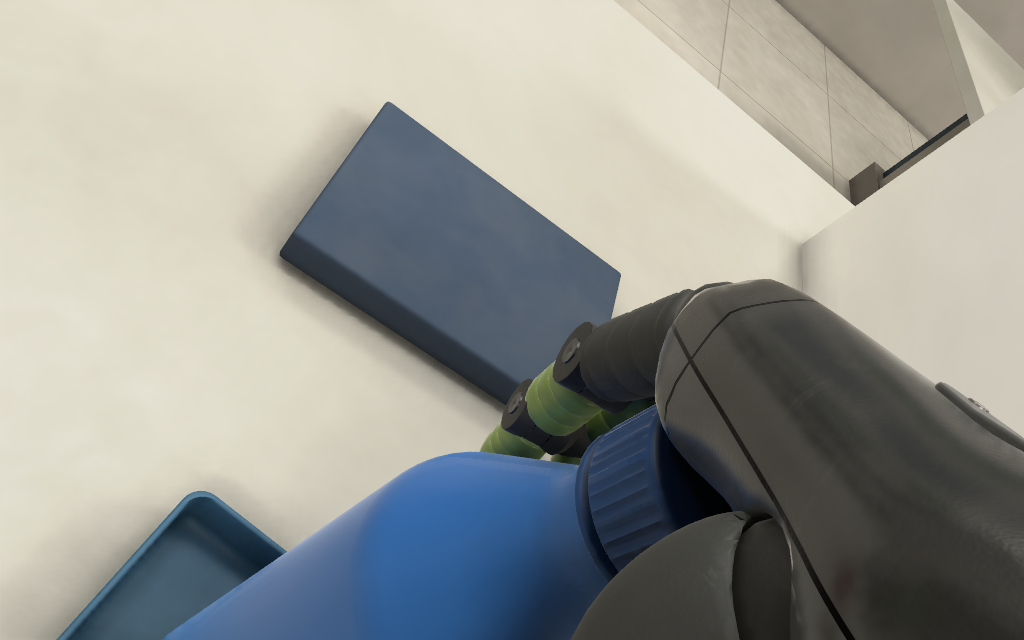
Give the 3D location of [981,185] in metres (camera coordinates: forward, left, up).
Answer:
(0.713, -0.409, 0.117)

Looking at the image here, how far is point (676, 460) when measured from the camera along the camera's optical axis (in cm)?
13.1

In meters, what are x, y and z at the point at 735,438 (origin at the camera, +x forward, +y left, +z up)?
(0.108, -0.030, -0.016)

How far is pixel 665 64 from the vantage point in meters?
0.951

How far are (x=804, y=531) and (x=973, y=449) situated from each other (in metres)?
0.020

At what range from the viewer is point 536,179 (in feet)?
2.243

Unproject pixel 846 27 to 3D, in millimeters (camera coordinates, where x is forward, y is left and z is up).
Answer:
(3882, -1585, 1386)

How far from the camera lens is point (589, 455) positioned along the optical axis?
0.145 m

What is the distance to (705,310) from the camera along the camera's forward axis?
132 millimetres

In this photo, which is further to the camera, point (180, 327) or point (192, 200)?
point (192, 200)

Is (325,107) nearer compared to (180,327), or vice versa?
(180,327)

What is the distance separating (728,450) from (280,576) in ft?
0.472

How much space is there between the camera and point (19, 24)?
468 millimetres

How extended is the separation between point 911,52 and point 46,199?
13.929 feet

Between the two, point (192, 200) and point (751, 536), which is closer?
point (751, 536)

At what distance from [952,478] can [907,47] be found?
4410 mm

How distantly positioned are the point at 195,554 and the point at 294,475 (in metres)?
0.065

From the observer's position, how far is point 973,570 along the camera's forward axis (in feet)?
0.236

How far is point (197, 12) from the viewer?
55.5 centimetres

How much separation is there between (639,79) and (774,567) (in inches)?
33.76

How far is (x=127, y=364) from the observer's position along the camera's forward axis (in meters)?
0.403

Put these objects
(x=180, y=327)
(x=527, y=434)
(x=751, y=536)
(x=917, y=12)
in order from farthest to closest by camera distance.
1. (x=917, y=12)
2. (x=180, y=327)
3. (x=527, y=434)
4. (x=751, y=536)

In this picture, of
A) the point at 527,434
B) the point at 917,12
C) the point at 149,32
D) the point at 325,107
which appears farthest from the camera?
the point at 917,12
